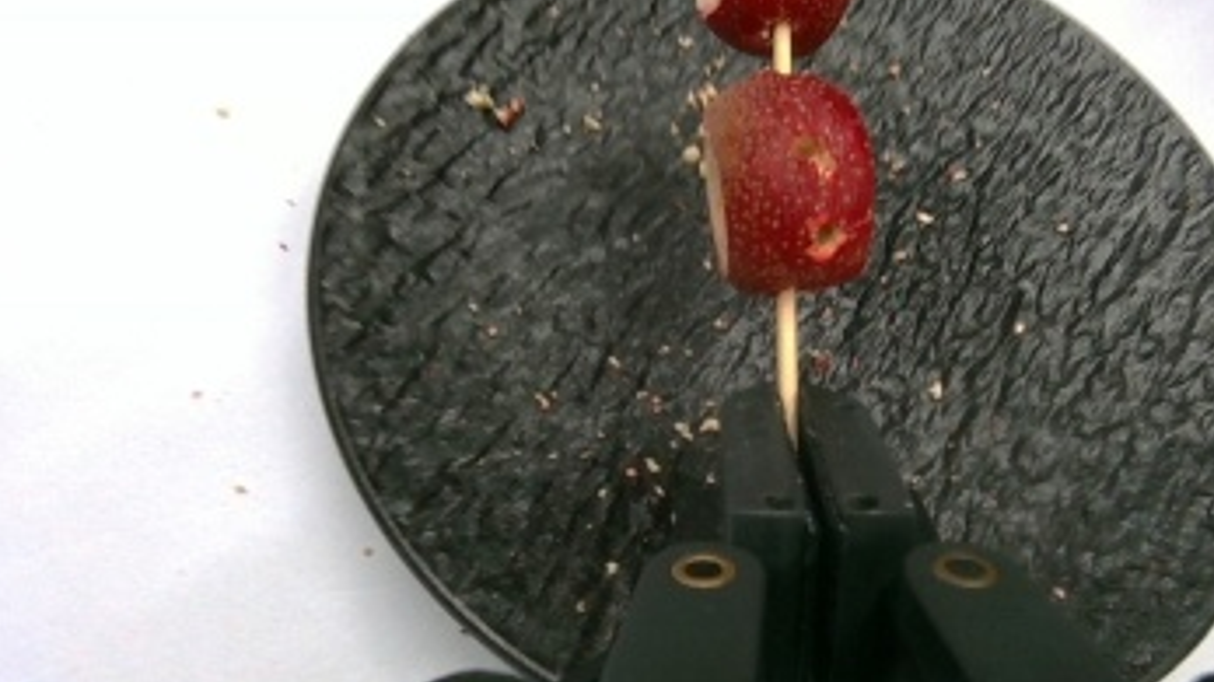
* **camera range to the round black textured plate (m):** 0.175
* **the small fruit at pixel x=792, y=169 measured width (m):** 0.021
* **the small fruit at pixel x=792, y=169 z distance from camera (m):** 0.094
